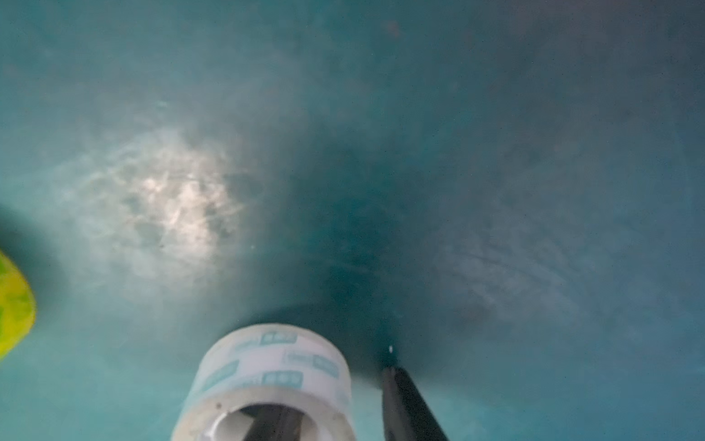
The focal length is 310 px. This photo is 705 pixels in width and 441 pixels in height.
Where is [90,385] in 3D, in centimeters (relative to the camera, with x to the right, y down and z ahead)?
(-7.8, 4.5, 8.5)

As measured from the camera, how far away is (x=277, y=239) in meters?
0.077

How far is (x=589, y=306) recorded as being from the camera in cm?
9.8

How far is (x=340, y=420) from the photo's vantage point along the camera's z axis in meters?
0.074

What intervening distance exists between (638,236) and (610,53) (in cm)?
4.9

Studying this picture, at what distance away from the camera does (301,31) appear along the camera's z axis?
6.1 centimetres

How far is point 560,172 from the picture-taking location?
0.080m

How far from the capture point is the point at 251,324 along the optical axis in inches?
3.33

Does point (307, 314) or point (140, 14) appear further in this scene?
point (307, 314)

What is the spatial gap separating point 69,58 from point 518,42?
3.61 inches

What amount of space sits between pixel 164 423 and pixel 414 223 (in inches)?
3.88

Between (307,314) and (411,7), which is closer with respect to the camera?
(411,7)

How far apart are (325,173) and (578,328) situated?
0.093 meters

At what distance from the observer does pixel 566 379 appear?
109 millimetres

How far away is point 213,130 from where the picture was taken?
6.5cm

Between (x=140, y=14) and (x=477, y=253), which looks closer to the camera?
(x=140, y=14)

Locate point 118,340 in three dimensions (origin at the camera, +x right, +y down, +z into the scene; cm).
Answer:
(-6.5, 3.1, 8.0)
